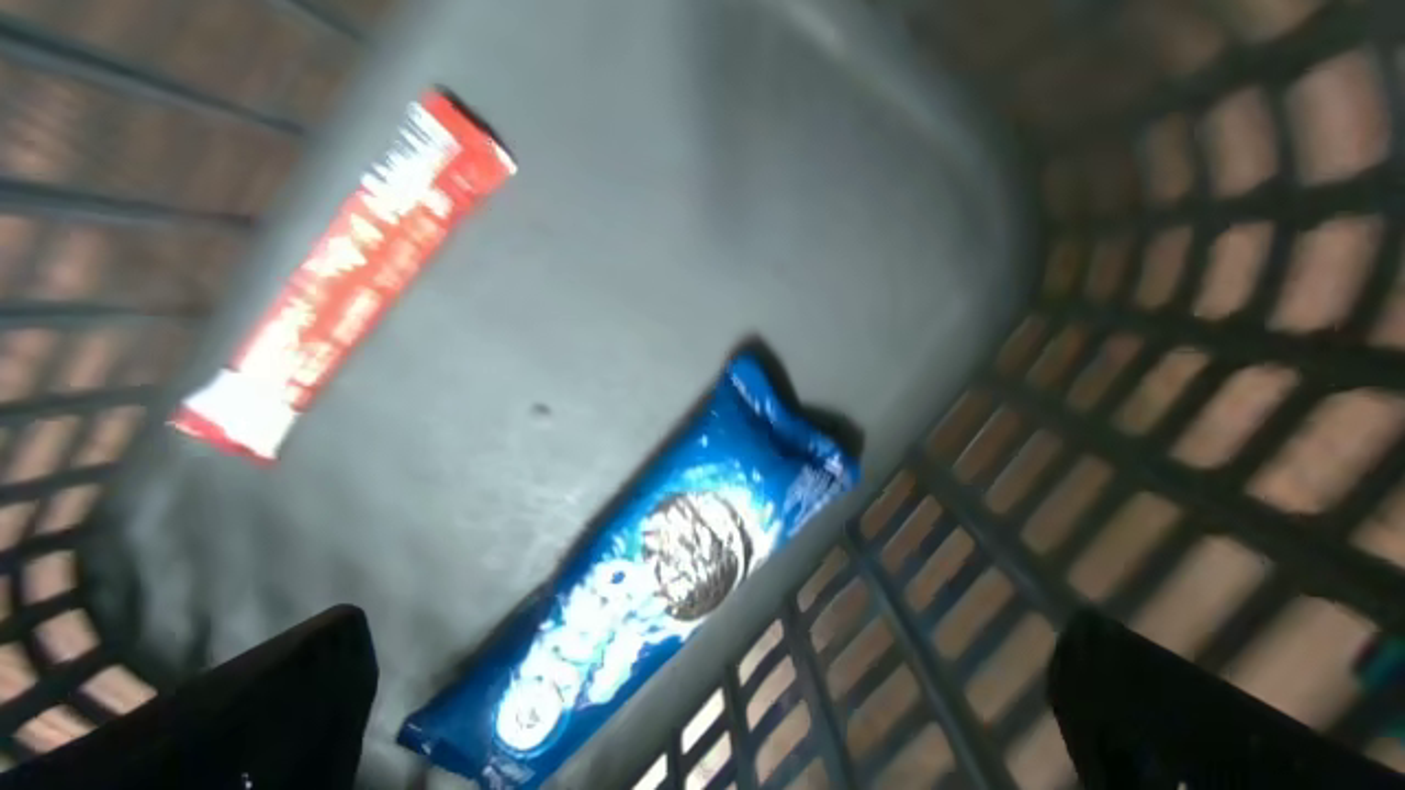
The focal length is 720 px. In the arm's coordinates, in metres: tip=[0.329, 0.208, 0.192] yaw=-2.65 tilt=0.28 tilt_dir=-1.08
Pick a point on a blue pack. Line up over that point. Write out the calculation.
Blue pack: at (754, 470)
Spot straight below the gripper: (705, 409)
Offset right in the image ≈ 0.017 m
Offset up in the image ≈ -0.021 m
Image right, in the arm's axes = (cos(yaw), sin(yaw)) = (cos(-2.65), sin(-2.65)) = (-0.882, -0.472)
Image up, in the arm's axes = (-sin(yaw), cos(yaw)) = (0.472, -0.882)
Move = offset right * image right + offset up * image up = 0.017 * (-0.882, -0.472) + (-0.021) * (0.472, -0.882) = (-0.025, 0.010) m
Goal = tip + move = (0.329, 0.208) + (-0.025, 0.010) = (0.304, 0.218) m
Distance to move = sqrt((-0.025)^2 + 0.010^2) = 0.027 m
Lined up before the move (within 0.02 m)? 0.027 >= 0.02, so no
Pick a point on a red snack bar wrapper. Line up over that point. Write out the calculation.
Red snack bar wrapper: at (446, 163)
Spot straight below the gripper: (705, 409)
Offset right in the image ≈ -0.092 m
Offset up in the image ≈ 0.085 m
Image right, in the arm's axes = (cos(yaw), sin(yaw)) = (cos(-2.65), sin(-2.65)) = (-0.882, -0.472)
Image up, in the arm's axes = (-sin(yaw), cos(yaw)) = (0.472, -0.882)
Move = offset right * image right + offset up * image up = -0.092 * (-0.882, -0.472) + 0.085 * (0.472, -0.882) = (0.121, -0.032) m
Goal = tip + move = (0.329, 0.208) + (0.121, -0.032) = (0.450, 0.176) m
Distance to move = sqrt(0.121^2 + (-0.032)^2) = 0.125 m
Lined up before the move (within 0.02 m)? 0.125 >= 0.02, so no
